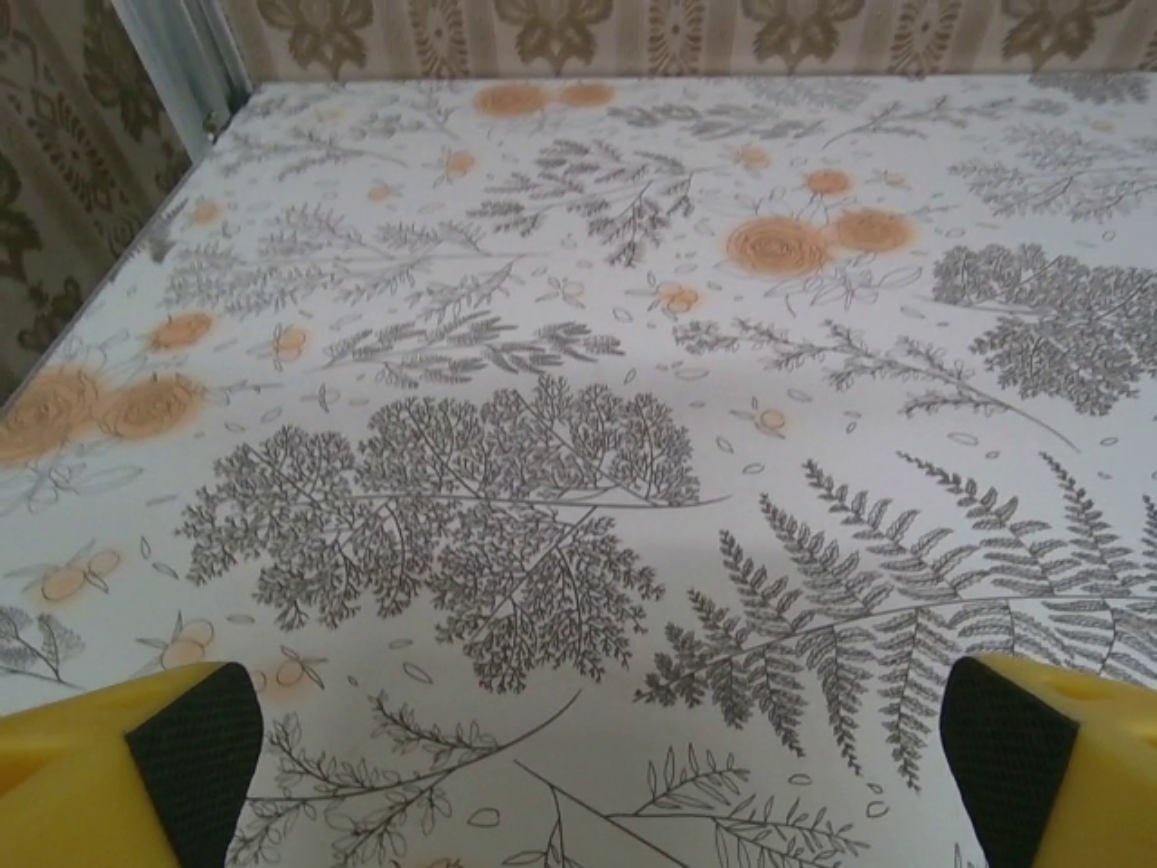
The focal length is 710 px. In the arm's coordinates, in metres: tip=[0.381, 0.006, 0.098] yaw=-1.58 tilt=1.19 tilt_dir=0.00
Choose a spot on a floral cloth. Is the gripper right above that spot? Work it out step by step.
Floral cloth: pixel (597, 442)
Spot straight below the gripper: (609, 841)
Offset right in the picture ≈ -0.001 m
Offset up in the picture ≈ 0.113 m
Picture right, in the arm's axes = (cos(yaw), sin(yaw)) = (cos(-1.58), sin(-1.58)) = (-0.009, -1.000)
Picture up, in the arm's axes = (-sin(yaw), cos(yaw)) = (1.000, -0.009)
Move = offset right × picture right + offset up × picture up = -0.001 × (-0.009, -1.000) + 0.113 × (1.000, -0.009) = (0.113, 0.000) m
Target = tip + move = (0.381, 0.006) + (0.113, 0.000) = (0.494, 0.006) m
Distance to move = √(0.113² + 0.000²) = 0.113 m
Lined up (within 0.02 m)? 0.113 ≥ 0.02, so no
